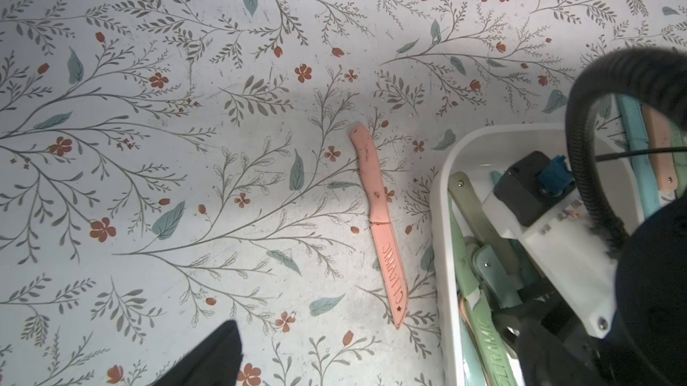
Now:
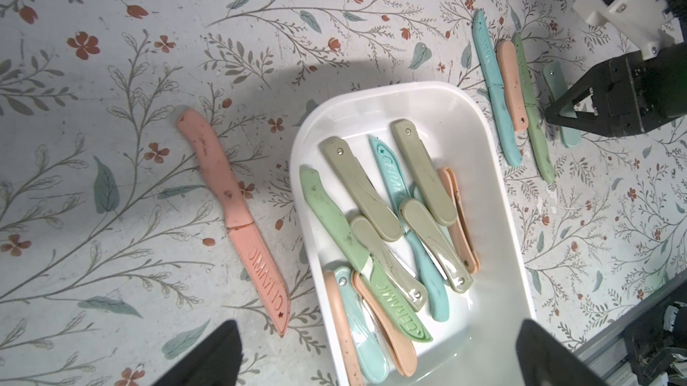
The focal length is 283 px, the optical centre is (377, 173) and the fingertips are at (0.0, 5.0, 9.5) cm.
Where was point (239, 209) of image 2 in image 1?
[382, 208]
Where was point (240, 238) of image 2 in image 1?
[378, 232]
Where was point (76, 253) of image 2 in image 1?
[272, 215]
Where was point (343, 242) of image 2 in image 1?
[458, 262]
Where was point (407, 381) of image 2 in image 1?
out of view
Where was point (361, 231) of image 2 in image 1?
[476, 257]
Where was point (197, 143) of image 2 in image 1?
[361, 150]
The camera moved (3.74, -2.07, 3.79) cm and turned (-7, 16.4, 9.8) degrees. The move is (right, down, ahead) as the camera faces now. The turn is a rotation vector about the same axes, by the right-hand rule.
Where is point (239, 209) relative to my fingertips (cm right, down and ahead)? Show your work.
Same point in image 1: (382, 208)
Lens distortion: small
Without the rotation = (382, 208) rotated by (7, -16.4, -9.8) degrees = (303, 179)
Parallax in x = 303 − 239 = 64 px
Pixels from centre = 303 − 377 = -74 px
Depth = (focal length × move right − pixels from centre × move ahead) ÷ parallax = (283 × 3.74 − (-74) × 3.79) ÷ 64 = (1058.42 − (-280.46)) ÷ 64 = 1338.88 ÷ 64 = 20.9 cm
Right of the camera ≈ -10.2 cm
Down from the camera ≈ 2.5 cm
Offset = (right, down, depth) − fingertips = (-10.2, 2.5, 20.9) − (0.0, 5.0, 9.5) = (-10.2, -2.5, 11.4) cm
Between the fingers? no
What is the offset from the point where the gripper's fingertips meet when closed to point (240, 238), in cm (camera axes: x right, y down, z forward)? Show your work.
Same point in image 1: (378, 232)
Lens distortion: small
Without the rotation = (378, 232) rotated by (7, -16.4, -9.8) degrees = (303, 204)
Parallax in x = 303 − 240 = 63 px
Pixels from centre = 303 − 377 = -74 px
Depth = (focal length × move right − pixels from centre × move ahead) ÷ parallax = (283 × 3.74 − (-74) × 3.79) ÷ 63 = (1058.42 − (-280.46)) ÷ 63 = 1338.88 ÷ 63 = 21.3 cm
Right of the camera ≈ -10.3 cm
Down from the camera ≈ 4.6 cm
Offset = (right, down, depth) − fingertips = (-10.3, 4.6, 21.3) − (0.0, 5.0, 9.5) = (-10.3, -0.4, 11.8) cm
Between the fingers? no
